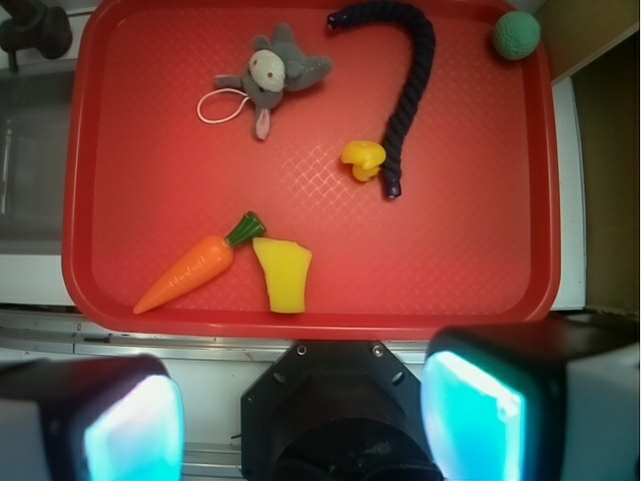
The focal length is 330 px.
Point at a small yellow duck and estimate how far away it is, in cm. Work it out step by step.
Location: (364, 158)
Edge pixels: (352, 141), (377, 174)
Size in the image = sqrt((377 - 352)^2 + (174 - 141)^2) = 41 px
Actual size: about 3.5 cm
Distance = focal length * actual size / size in the image = 330 * 3.5 / 41 = 28.2 cm
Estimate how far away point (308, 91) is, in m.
0.30
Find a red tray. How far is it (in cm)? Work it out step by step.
Location: (100, 121)
Edge pixels: (67, 170), (557, 170)
Size in the image = 557 - 67 = 490 px
Actual size: about 43.2 cm
Distance = focal length * actual size / size in the image = 330 * 43.2 / 490 = 29.1 cm
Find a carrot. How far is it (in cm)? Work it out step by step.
Location: (189, 264)
Edge pixels: (133, 308), (262, 223)
Size in the image = sqrt((262 - 133)^2 + (308 - 223)^2) = 154 px
Actual size: about 12.6 cm
Distance = focal length * actual size / size in the image = 330 * 12.6 / 154 = 27.0 cm
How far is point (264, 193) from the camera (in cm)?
29.2
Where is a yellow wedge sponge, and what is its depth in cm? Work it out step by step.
Location: (280, 275)
Edge pixels: (282, 241), (282, 313)
Size in the image = 313 - 241 = 72 px
Actual size: about 5.6 cm
Distance = focal length * actual size / size in the image = 330 * 5.6 / 72 = 25.7 cm
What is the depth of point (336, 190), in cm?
29.5
